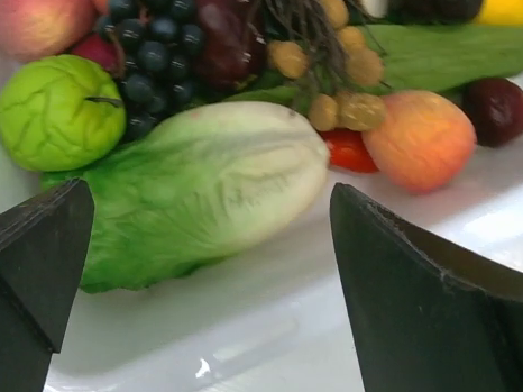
> narrower than 10 cm, the peach at pixel 421,145?
Yes.
> Depth estimate for the peach at pixel 421,145, please.
That's 28.2 cm.
> Which object lies further away from the lens, the green cabbage at pixel 205,187 or the white bin?
The green cabbage is deeper.
